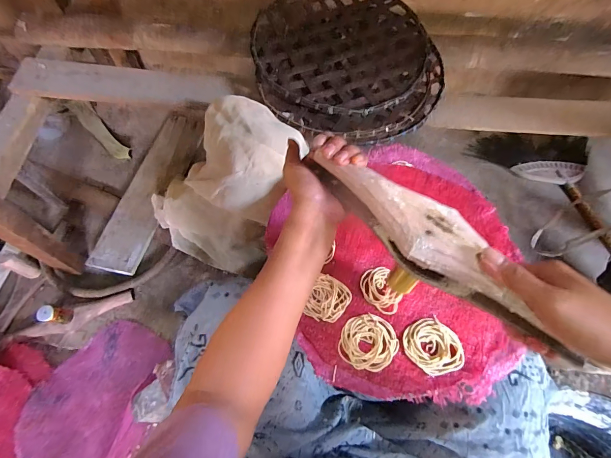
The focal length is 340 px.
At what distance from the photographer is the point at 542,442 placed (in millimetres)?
484

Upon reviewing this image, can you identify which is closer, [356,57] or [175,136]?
[356,57]

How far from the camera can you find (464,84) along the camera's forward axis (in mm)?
1089

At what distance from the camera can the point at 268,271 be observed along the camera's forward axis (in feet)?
1.21

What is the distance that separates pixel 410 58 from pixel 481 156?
1.798 ft

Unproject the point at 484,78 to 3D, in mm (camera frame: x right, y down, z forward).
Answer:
(569, -478, 1074)

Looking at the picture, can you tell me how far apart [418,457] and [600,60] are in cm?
91.1

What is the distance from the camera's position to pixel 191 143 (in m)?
1.06

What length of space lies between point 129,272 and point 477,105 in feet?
2.92

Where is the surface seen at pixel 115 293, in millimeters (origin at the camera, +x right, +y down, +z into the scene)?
(-477, 162, 838)

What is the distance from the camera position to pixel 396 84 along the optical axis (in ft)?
2.18

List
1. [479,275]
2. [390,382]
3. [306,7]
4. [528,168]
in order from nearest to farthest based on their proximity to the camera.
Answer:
[479,275] < [390,382] < [306,7] < [528,168]

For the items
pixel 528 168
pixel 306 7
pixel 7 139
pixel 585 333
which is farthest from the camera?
pixel 528 168

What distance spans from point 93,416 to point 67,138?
893 mm

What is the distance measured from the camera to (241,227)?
0.64 meters

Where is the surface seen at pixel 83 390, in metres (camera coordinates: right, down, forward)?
(-0.499, 0.363, 0.749)

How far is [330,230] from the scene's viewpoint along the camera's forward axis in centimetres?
37.7

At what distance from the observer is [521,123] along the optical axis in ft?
2.23

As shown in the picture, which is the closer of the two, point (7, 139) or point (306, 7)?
point (7, 139)

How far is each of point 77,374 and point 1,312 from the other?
0.28 meters

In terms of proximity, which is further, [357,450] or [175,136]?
[175,136]

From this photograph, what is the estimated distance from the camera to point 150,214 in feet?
2.99

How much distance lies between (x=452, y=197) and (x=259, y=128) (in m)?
0.34
